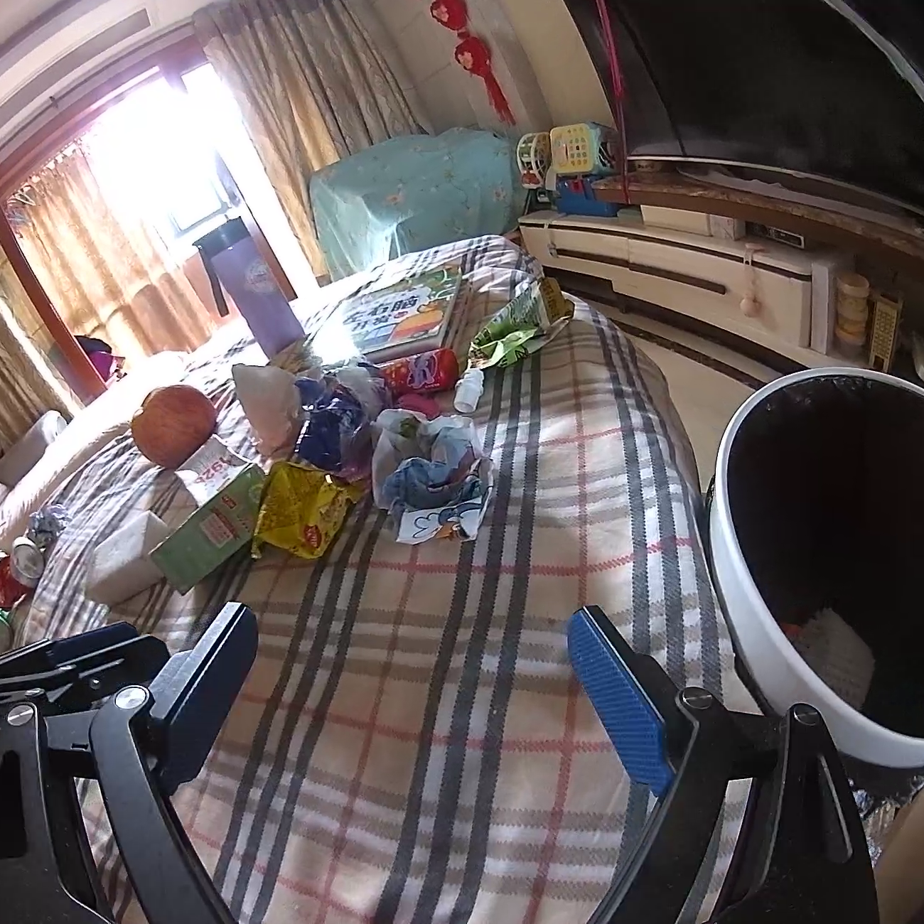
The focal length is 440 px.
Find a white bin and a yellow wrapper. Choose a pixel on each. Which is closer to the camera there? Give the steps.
White bin: at (749, 569), depth ~ 11.2 cm
Yellow wrapper: at (301, 509), depth ~ 21.1 cm
Compare the depths: 11.2 < 21.1
Closer to the camera: white bin
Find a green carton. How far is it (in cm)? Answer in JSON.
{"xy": [209, 527], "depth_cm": 23.0}
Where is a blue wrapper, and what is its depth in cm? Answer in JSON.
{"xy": [333, 420], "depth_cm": 22.2}
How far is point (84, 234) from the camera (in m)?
2.419
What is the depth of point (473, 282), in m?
0.436
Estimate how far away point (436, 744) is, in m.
0.140
